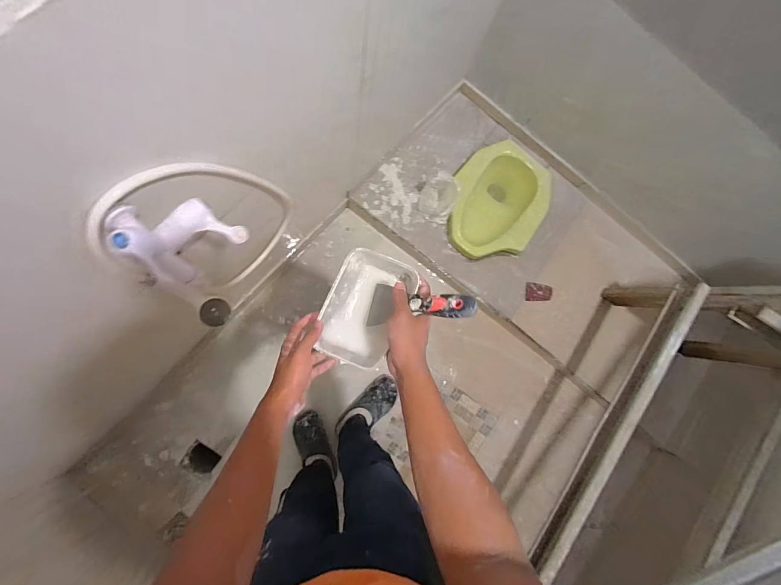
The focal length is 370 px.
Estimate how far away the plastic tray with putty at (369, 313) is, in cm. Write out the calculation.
Opposite edges: (390, 257), (341, 362)
True size across the view ≈ 18.5 cm
Size in pixels = √((390 − 341)² + (362 − 257)²) = 116 px
Depth = focal length × true size ÷ size in pixels = 370 × 18.5 ÷ 116 = 59.0 cm
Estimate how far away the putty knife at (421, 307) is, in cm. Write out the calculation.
Opposite edges: (368, 310), (476, 301)
True size across the view ≈ 15.8 cm
Size in pixels = √((476 − 368)² + (310 − 301)²) = 108 px
Depth = focal length × true size ÷ size in pixels = 370 × 15.8 ÷ 108 = 54.1 cm
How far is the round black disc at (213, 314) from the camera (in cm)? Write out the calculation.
Opposite edges: (198, 312), (231, 312)
True size across the view ≈ 6.9 cm
Size in pixels = 231 − 198 = 33 px
Depth = focal length × true size ÷ size in pixels = 370 × 6.9 ÷ 33 = 77.4 cm
